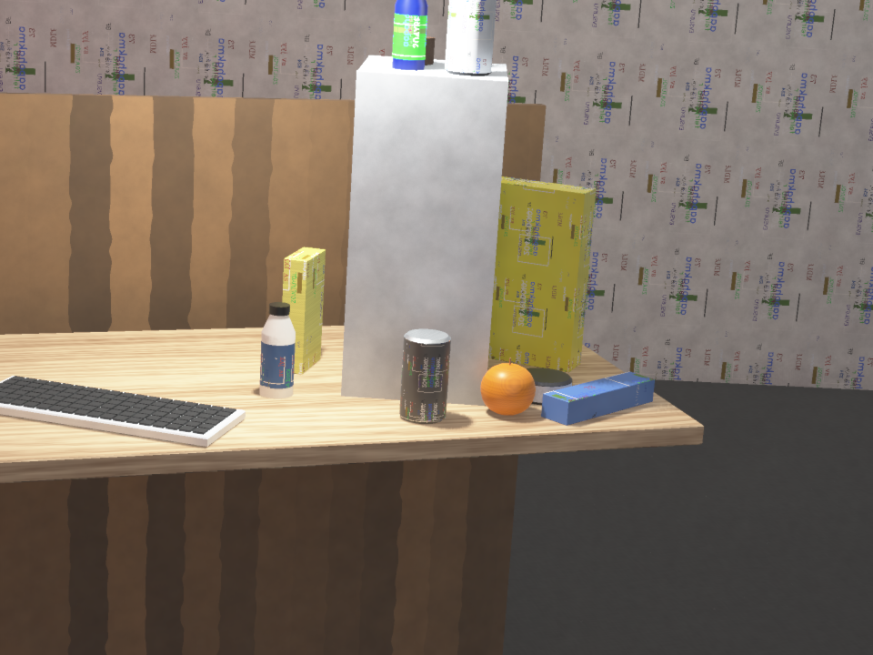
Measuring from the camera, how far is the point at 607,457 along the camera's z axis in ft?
14.272

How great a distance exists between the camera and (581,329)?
2555 millimetres

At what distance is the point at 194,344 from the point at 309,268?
0.274 meters

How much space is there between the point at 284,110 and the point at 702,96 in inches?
96.42

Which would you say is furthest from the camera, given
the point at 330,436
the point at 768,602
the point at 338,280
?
the point at 768,602

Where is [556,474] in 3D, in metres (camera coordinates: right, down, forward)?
(0.313, 0.385, 4.191)

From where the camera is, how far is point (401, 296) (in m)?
2.295

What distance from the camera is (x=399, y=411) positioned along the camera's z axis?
2.256 metres

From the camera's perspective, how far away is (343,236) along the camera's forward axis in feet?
9.166

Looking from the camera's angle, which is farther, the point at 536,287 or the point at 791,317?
the point at 791,317

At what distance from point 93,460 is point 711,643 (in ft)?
5.452

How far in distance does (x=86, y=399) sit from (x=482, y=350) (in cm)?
56.2

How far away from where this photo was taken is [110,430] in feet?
6.946

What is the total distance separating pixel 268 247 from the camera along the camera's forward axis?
2.755 meters

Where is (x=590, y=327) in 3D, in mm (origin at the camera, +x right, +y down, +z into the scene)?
(487, 1, 5055)

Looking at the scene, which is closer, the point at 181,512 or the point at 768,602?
the point at 181,512

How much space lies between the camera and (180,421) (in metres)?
2.127

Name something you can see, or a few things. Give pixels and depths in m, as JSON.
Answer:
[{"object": "bottle", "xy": [277, 353], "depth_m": 2.287}]
